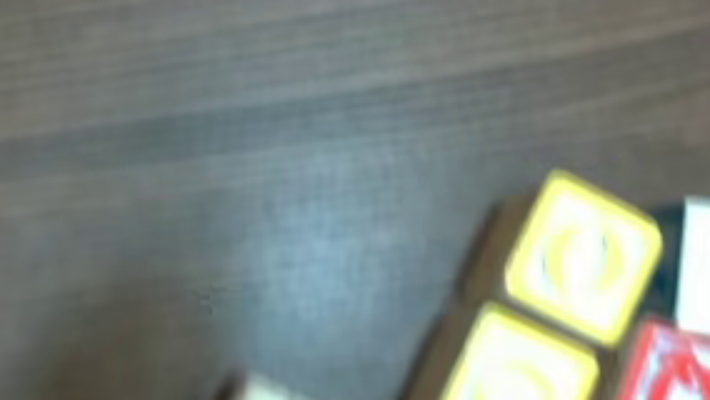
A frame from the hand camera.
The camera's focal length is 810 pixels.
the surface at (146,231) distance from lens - 20.5cm
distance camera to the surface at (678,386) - 19.3cm
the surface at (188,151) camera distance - 21.0cm
